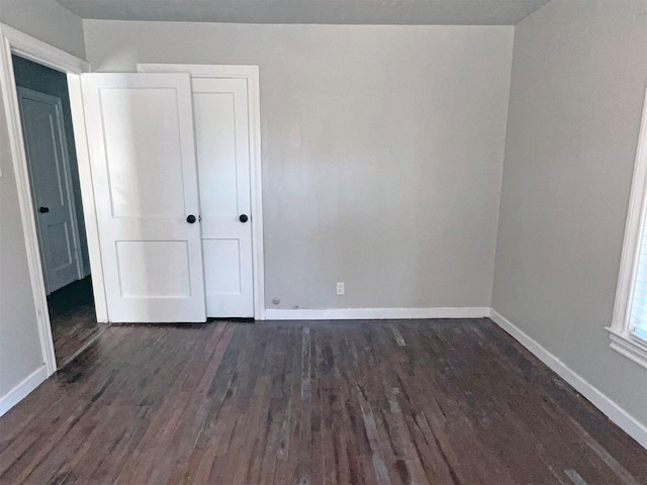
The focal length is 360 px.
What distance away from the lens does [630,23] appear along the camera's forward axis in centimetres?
194

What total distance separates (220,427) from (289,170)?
207cm

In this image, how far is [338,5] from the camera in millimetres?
2617

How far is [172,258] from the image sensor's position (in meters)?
3.24

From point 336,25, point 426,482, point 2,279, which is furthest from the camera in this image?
point 336,25

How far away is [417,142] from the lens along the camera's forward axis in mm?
3191

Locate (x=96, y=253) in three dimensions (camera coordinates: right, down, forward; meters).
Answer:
(-2.01, 0.09, 3.23)

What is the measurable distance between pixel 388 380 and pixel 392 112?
2.17m

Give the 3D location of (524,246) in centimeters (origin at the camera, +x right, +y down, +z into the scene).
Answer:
(162, 3, 294)

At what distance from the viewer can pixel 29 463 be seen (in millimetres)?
1760

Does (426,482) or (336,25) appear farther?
(336,25)

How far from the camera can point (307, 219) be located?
330cm

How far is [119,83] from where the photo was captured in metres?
2.92

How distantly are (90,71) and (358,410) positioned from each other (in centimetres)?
334

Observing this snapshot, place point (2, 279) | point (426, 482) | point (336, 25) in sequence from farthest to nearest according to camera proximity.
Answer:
point (336, 25), point (2, 279), point (426, 482)

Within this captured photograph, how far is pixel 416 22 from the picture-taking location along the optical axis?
2.95 metres

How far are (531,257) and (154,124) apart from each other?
321 cm

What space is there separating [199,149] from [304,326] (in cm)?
183

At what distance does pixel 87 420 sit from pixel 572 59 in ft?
12.1

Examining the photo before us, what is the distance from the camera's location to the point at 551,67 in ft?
8.49

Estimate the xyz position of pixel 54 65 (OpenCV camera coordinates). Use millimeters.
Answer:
(-1940, -1277, 2619)

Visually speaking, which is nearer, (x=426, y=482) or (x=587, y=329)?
(x=426, y=482)

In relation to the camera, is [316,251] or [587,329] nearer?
[587,329]
